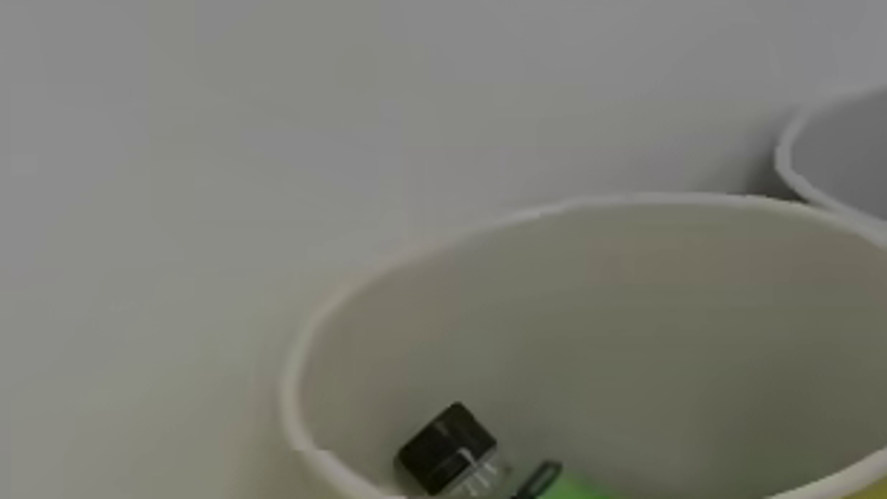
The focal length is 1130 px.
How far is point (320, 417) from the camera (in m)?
0.357
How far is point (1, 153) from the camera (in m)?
0.340
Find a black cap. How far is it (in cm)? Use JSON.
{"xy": [452, 443], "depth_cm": 43.2}
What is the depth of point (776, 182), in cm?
50.4
